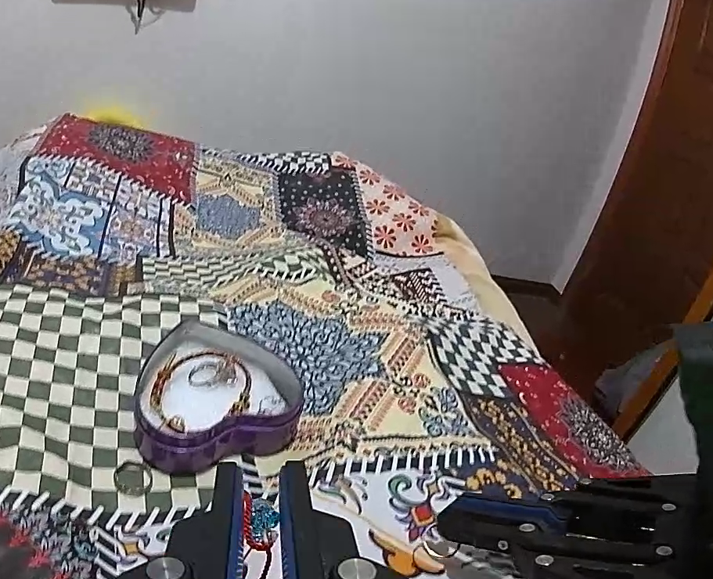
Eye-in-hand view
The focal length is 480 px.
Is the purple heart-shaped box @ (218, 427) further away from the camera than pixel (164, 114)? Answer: no
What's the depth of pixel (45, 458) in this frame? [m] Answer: It's roughly 0.201 meters from the lens.
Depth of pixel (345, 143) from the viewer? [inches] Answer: Roughly 62.9 inches from the viewpoint.
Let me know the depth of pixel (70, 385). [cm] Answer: That's 25.6 centimeters.
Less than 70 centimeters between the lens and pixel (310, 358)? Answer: yes
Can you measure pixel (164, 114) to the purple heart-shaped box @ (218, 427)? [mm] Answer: My estimate is 1332 millimeters.
